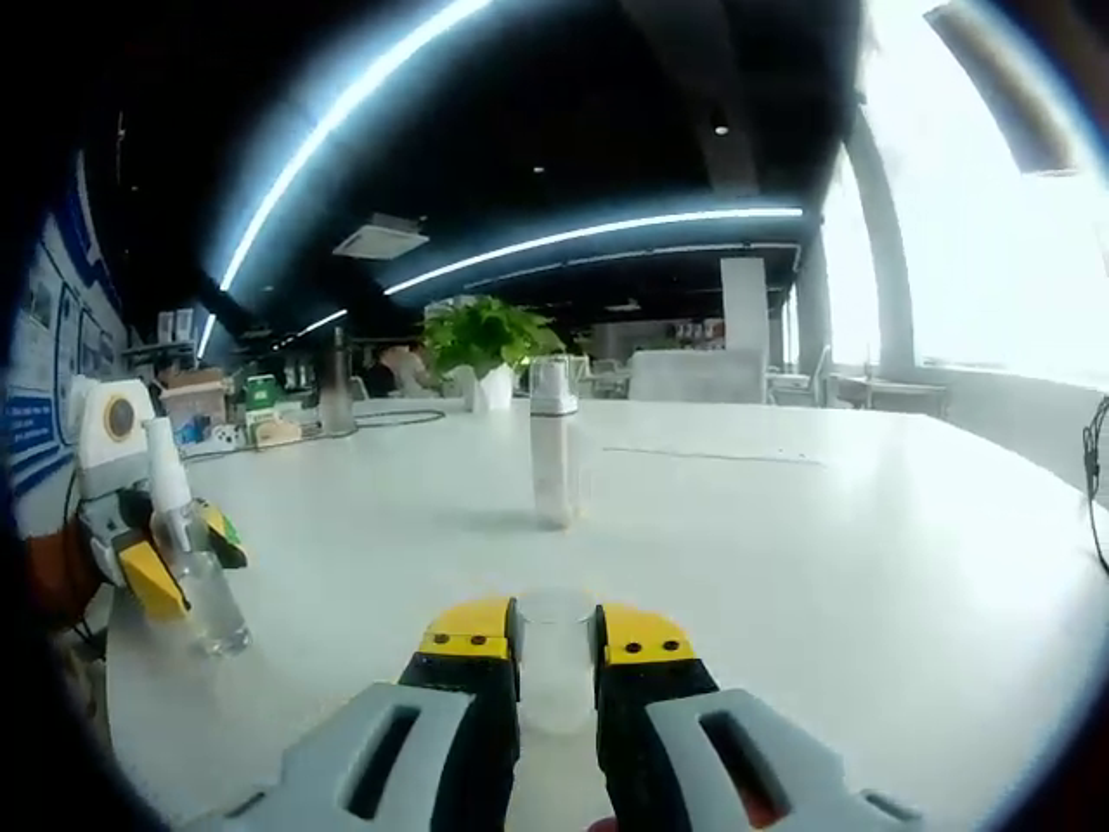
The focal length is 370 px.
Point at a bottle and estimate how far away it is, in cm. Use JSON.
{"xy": [553, 455], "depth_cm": 24.9}
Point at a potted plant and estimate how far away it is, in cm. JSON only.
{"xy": [492, 338], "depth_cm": 87.5}
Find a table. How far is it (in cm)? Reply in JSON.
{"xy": [832, 555], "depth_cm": 17.4}
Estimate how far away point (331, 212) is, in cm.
265.4
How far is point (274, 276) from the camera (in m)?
3.438
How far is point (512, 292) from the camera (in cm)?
542.7
